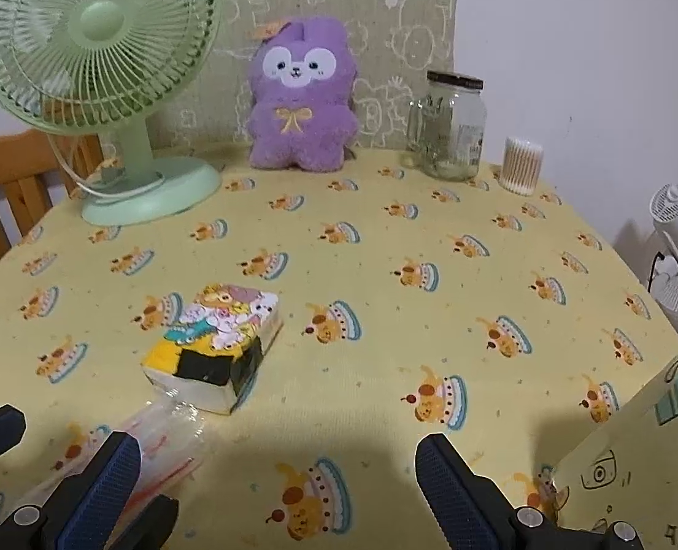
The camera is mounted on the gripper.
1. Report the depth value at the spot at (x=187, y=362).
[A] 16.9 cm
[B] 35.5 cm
[A] 16.9 cm
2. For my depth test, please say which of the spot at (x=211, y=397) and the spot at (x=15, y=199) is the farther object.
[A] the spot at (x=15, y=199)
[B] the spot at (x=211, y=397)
[A] the spot at (x=15, y=199)
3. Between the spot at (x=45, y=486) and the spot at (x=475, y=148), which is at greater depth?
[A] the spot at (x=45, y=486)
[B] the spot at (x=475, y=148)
[B] the spot at (x=475, y=148)
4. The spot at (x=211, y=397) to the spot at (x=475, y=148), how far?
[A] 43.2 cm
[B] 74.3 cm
[A] 43.2 cm
